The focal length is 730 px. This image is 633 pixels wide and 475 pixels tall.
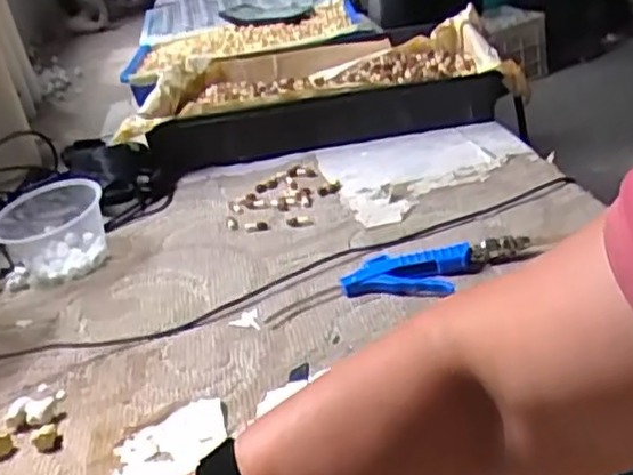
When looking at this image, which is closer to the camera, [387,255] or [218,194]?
[387,255]

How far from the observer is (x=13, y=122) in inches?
57.53

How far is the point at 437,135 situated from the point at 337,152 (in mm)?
162

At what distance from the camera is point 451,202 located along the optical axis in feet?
3.055

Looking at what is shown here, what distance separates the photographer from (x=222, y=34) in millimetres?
1841

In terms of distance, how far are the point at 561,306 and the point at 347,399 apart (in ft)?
0.339

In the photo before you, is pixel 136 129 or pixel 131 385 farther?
pixel 136 129

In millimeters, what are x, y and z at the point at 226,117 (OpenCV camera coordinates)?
(-150, -201, 1219)

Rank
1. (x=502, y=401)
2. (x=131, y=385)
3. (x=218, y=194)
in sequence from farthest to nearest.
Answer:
(x=218, y=194), (x=131, y=385), (x=502, y=401)

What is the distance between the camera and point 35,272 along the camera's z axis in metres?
0.971

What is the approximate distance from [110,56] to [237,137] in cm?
121.2

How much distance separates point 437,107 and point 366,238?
360mm

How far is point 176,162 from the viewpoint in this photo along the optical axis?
123.5cm

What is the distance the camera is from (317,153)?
1.186m

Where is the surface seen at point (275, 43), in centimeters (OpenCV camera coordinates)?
(-9.6, -45.0, 169.7)

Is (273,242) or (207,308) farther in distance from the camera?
(273,242)

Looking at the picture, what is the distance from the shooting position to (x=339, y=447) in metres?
0.312

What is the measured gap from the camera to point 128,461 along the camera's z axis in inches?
24.79

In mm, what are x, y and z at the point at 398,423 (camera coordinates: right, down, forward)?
(34, 77, 307)

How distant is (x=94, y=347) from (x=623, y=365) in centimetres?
64.2

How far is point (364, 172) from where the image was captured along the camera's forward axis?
109.9 cm

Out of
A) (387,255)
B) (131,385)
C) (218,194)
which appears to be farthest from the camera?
(218,194)

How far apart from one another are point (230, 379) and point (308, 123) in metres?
0.590
